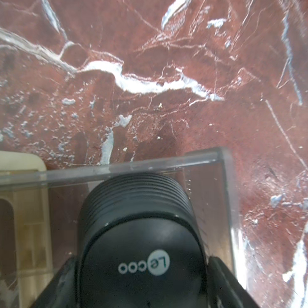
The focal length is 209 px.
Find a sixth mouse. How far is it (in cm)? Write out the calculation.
Location: (142, 252)
Edge pixels: (77, 253), (205, 253)
Apparent span = 205 - 77 = 128 px
Physical span ≈ 5.2 cm
Depth = focal length * physical span / apparent span = 209 * 5.2 / 128 = 8.5 cm
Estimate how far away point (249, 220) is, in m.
0.163
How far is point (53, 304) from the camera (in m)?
0.066
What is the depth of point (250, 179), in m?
0.164
